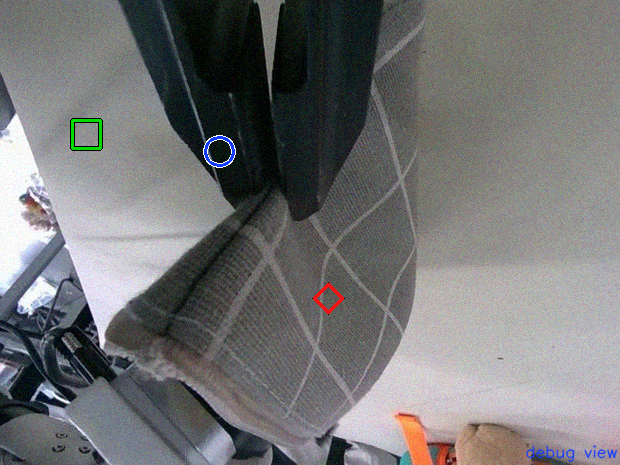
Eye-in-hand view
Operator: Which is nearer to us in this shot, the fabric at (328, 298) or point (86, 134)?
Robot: fabric at (328, 298)
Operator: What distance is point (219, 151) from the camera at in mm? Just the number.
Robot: 64
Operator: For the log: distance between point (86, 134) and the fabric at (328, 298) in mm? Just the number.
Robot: 168
